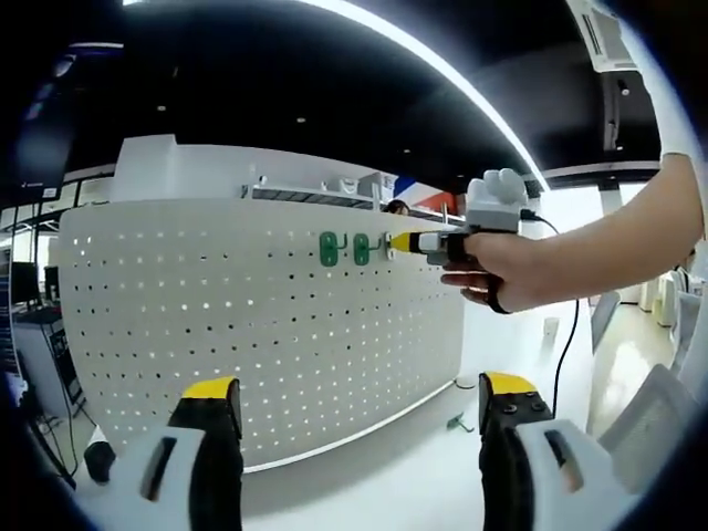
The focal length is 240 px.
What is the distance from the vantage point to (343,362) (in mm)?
313

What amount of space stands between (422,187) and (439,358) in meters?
4.46

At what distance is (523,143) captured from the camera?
2.62 m

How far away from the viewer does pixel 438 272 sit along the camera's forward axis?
0.43 m

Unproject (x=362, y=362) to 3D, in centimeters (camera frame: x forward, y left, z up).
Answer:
(33.2, -0.7, -13.8)

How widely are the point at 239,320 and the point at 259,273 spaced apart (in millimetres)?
58

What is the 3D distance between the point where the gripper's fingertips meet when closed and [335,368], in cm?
20.4

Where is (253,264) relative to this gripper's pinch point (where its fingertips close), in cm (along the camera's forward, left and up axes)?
(11.9, 11.3, 5.7)

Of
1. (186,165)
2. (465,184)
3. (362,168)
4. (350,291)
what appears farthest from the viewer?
(465,184)

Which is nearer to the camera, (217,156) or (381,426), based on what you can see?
(381,426)

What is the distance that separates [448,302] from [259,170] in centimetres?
275.7

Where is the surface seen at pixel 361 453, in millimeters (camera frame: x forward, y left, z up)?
(289, -6, -290)

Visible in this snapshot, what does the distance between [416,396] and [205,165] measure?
2.92 meters

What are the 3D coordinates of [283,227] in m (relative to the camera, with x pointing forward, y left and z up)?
(0.262, 0.086, 0.050)

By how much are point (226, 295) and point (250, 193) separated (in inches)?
80.40

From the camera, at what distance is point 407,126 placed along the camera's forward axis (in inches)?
100.34

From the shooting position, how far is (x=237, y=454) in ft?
0.19

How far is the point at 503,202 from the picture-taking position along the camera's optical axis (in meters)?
0.21

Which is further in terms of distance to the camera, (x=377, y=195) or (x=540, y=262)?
(x=377, y=195)

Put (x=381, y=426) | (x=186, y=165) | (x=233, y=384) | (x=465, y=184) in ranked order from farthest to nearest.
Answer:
(x=465, y=184), (x=186, y=165), (x=381, y=426), (x=233, y=384)

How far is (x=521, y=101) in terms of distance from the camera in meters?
1.74

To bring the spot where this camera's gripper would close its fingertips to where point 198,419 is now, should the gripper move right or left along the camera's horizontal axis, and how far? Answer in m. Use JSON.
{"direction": "left", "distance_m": 0.054}

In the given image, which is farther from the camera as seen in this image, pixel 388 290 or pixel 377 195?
pixel 377 195

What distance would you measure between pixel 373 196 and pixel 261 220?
2.72 metres

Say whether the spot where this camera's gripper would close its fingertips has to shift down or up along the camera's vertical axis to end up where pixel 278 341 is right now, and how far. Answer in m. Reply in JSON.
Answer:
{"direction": "down", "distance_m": 0.034}

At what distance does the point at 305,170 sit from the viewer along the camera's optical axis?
9.269 feet

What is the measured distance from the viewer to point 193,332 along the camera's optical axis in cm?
20.1
